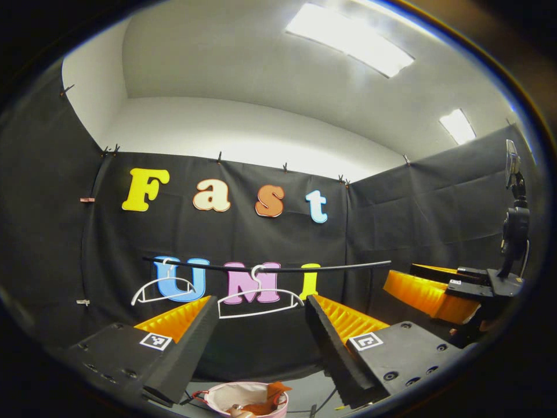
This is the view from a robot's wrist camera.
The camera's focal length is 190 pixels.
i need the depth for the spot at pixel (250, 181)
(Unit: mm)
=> 1226 millimeters
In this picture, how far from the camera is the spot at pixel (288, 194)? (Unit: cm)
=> 127 centimeters
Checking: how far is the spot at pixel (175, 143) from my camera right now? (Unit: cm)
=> 132 centimeters
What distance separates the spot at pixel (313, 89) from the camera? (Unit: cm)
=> 166 centimeters
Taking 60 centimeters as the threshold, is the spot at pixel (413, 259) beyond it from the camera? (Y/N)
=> Y
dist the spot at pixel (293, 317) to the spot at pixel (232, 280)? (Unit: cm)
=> 45 centimeters
